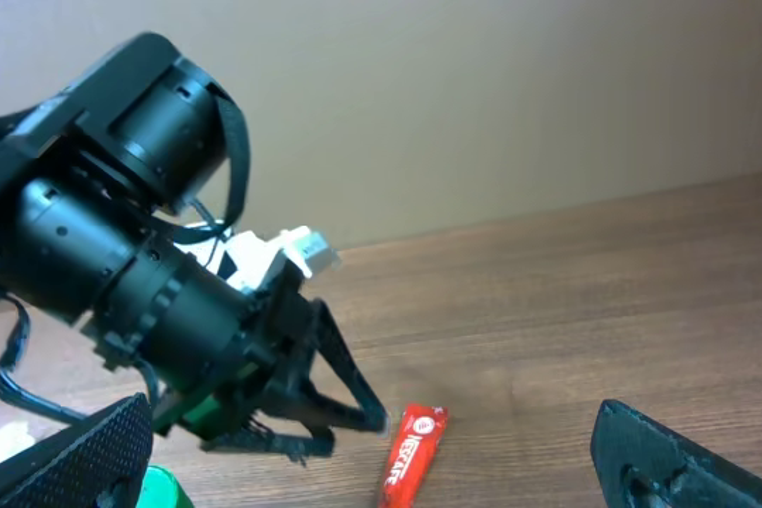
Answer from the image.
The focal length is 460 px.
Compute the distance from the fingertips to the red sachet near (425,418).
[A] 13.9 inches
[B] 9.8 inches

B

